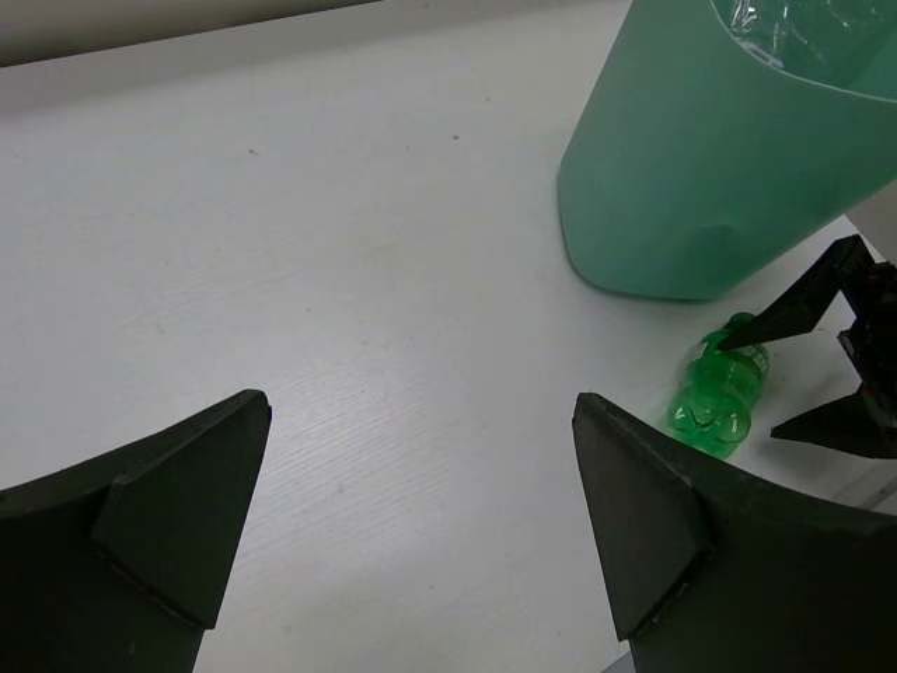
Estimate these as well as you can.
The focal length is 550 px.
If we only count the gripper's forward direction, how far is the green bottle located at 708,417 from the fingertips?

About 0.148 metres

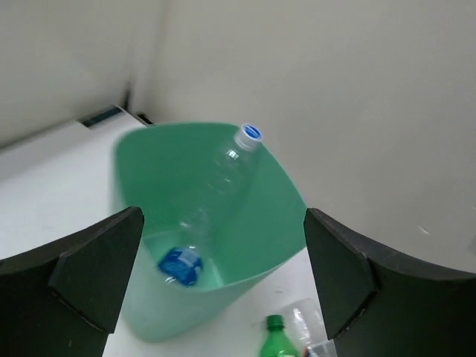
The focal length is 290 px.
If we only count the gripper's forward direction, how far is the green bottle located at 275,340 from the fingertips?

About 0.015 metres

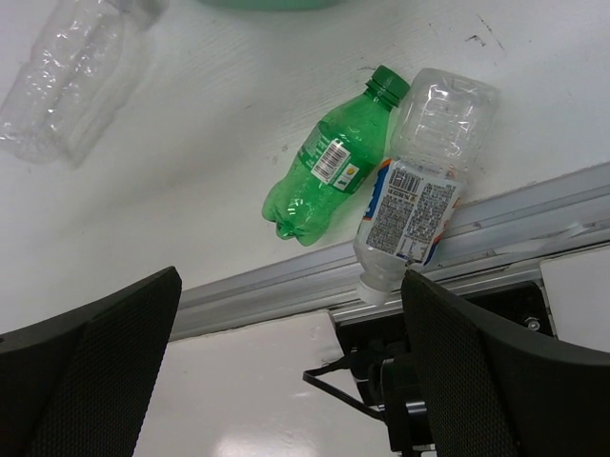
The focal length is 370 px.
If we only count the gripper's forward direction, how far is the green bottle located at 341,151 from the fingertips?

About 0.148 metres

